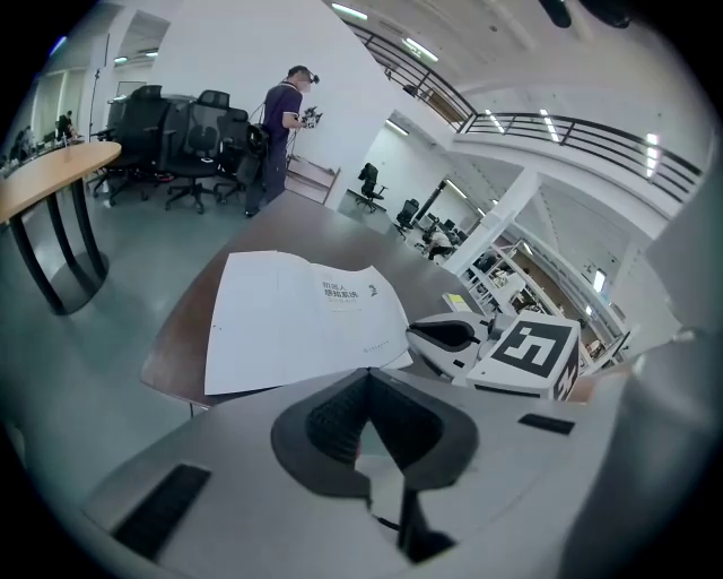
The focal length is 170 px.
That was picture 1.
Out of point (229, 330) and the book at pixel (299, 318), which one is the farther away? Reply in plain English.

Farther: the book at pixel (299, 318)

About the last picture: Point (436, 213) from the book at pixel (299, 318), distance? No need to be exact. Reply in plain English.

roughly 6.6 m

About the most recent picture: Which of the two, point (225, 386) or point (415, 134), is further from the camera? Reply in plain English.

That's point (415, 134).

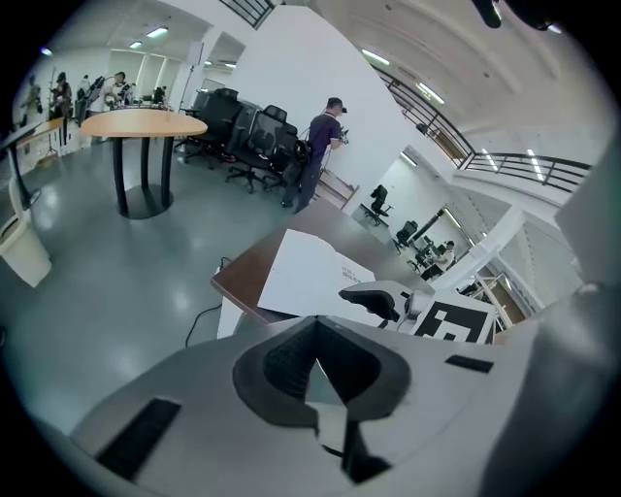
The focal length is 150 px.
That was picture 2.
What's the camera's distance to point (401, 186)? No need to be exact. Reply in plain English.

I'd say 4.5 m.

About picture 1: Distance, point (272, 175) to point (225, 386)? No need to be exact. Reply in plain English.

They're about 1.8 m apart.

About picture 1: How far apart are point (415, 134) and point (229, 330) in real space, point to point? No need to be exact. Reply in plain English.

roughly 5.9 m

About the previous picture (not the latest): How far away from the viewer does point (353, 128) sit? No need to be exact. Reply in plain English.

Approximately 1.8 m.

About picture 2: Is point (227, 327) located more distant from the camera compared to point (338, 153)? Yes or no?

No.

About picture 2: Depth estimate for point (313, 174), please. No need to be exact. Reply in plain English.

Maybe 1.8 m.

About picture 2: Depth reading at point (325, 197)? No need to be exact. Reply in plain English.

2.7 m or so.

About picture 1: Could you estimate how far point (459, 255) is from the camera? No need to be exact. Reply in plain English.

About 2.5 m.

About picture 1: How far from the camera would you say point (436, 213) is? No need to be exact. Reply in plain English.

It's about 5.6 m away.

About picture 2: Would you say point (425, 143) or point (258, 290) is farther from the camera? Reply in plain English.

Probably point (425, 143).

